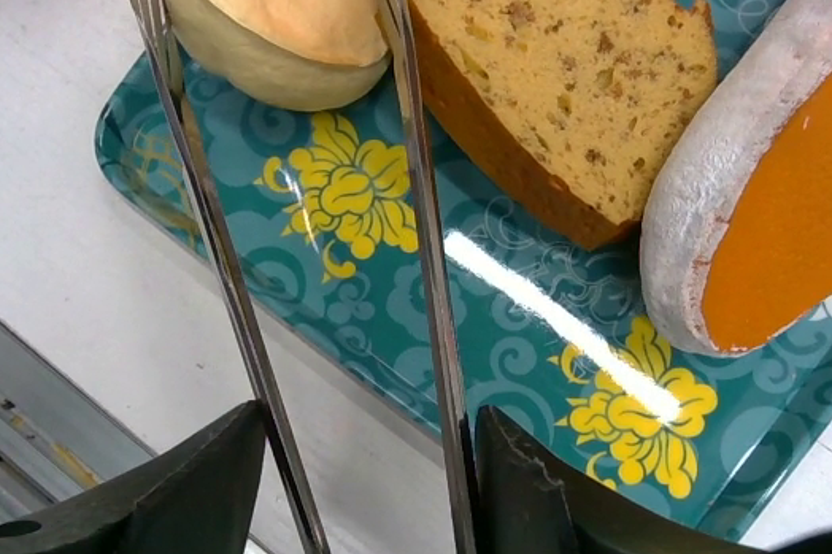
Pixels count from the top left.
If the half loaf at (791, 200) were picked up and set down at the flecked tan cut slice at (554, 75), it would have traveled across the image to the left.
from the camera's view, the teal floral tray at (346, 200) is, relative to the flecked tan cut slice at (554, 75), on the left.
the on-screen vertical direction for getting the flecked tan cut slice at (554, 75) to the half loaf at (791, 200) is down
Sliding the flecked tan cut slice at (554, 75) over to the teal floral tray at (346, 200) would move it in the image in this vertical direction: down.
